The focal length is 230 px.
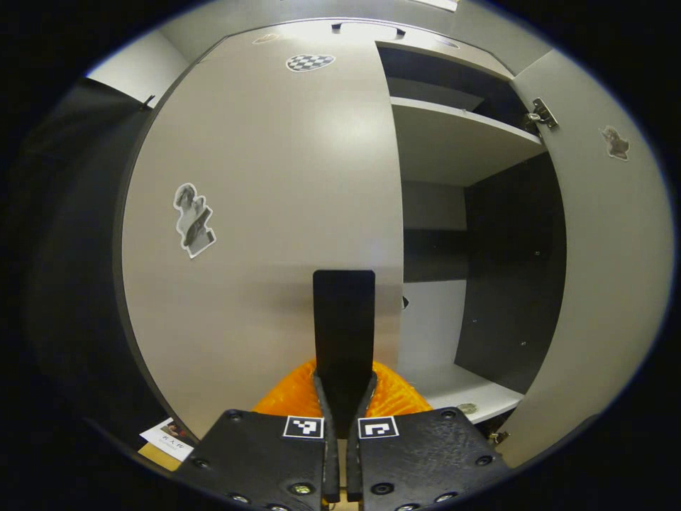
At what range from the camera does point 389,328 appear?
0.15m

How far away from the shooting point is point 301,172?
5.82 inches

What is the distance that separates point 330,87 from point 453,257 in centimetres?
41.6

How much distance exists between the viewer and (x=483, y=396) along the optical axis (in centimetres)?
25.1

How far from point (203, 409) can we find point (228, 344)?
0.377ft

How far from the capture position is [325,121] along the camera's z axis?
14.9cm

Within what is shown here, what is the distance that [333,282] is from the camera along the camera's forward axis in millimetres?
115

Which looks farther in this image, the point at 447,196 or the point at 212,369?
the point at 447,196

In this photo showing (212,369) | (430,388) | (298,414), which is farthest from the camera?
(430,388)

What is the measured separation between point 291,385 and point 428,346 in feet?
1.44

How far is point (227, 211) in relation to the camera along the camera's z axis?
0.471 feet

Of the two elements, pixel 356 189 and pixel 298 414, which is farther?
pixel 356 189

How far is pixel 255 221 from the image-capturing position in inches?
5.73

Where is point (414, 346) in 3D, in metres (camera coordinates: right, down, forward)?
(0.162, 0.228, 0.444)

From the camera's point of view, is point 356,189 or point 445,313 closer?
point 356,189

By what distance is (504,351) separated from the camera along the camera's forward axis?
27.8 centimetres

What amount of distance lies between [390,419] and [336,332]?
0.06 metres

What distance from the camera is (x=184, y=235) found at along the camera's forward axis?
141mm

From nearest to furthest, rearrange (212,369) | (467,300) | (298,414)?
(298,414)
(212,369)
(467,300)

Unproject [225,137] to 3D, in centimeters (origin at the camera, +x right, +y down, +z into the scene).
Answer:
(-9.3, -10.8, 14.3)

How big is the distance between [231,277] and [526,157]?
1.305ft

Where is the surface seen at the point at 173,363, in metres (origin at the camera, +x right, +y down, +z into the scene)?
(-0.153, 0.109, 0.142)

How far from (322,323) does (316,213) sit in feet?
0.26
